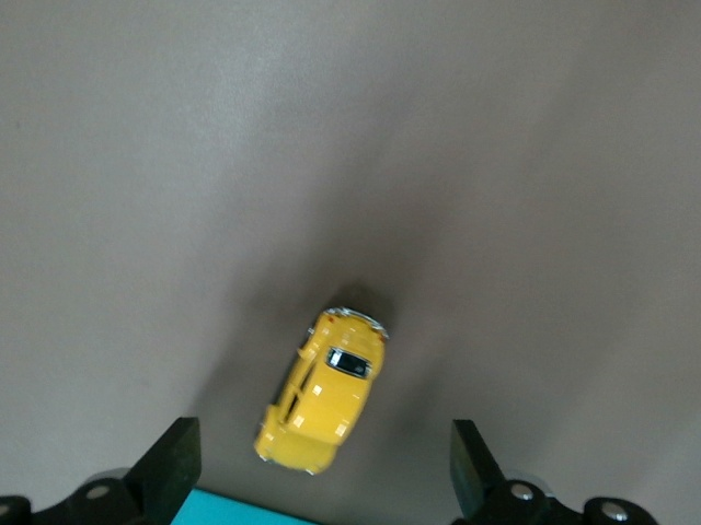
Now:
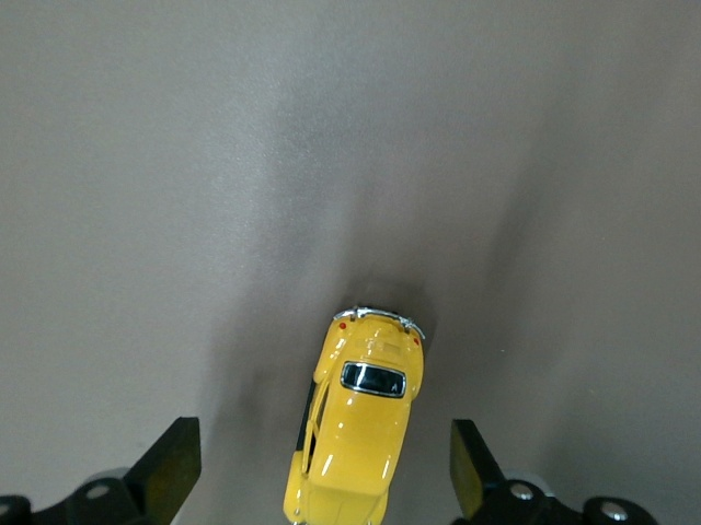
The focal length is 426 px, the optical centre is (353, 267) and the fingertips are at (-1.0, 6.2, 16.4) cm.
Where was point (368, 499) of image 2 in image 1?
[327, 446]
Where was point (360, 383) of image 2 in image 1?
[337, 364]
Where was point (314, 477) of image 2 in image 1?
[291, 427]
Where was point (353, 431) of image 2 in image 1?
[327, 398]
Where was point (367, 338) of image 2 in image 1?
[347, 332]
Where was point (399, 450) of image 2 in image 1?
[358, 415]
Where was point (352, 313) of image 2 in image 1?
[338, 311]
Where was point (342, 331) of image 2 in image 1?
[330, 324]
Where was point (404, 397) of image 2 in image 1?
[367, 378]
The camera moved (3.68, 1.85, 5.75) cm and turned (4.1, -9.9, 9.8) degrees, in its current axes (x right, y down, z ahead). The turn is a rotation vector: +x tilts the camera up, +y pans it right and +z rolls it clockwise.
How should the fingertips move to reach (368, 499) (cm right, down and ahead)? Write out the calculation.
Match in image 1: (327, 446)
Lens distortion: small
Corrected for the turn = (327, 446) rotated by (-4.1, 9.9, -9.8) degrees = (436, 481)
Disparity in x = 436 − 368 = 68 px
Pixels from centre = 436 − 353 = 83 px
Depth = (focal length × move right − pixels from centre × move ahead) ÷ disparity = (426 × 3.68 − 83 × 5.75) ÷ 68 = (1567.68 − 477.25) ÷ 68 = 1090.43 ÷ 68 = 16.0 cm
Right of the camera = (x − centre x) × depth ÷ focal length = (368 − 353) × 16.0 ÷ 426 = 0.6 cm
Down from the camera = (y − centre y) × depth ÷ focal length = (499 − 267) × 16.0 ÷ 426 = 8.7 cm
Offset = (right, down, depth) − fingertips = (0.6, 8.7, 16.0) − (-1.0, 6.2, 16.4) = (1.6, 2.5, -0.4) cm
Between the fingers? no
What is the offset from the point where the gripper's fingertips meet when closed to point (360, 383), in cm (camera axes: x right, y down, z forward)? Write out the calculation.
Match in image 1: (337, 364)
Lens distortion: small
Corrected for the turn = (337, 364) rotated by (-4.1, 9.9, -9.8) degrees = (431, 393)
Disparity in x = 431 − 360 = 71 px
Pixels from centre = 431 − 353 = 78 px
Depth = (focal length × move right − pixels from centre × move ahead) ÷ disparity = (426 × 3.68 − 78 × 5.75) ÷ 71 = (1567.68 − 448.5) ÷ 71 = 1119.18 ÷ 71 = 15.8 cm
Right of the camera = (x − centre x) × depth ÷ focal length = (360 − 353) × 15.8 ÷ 426 = 0.3 cm
Down from the camera = (y − centre y) × depth ÷ focal length = (383 − 267) × 15.8 ÷ 426 = 4.3 cm
Offset = (right, down, depth) − fingertips = (0.3, 4.3, 15.8) − (-1.0, 6.2, 16.4) = (1.3, -1.9, -0.6) cm
Between the fingers? no
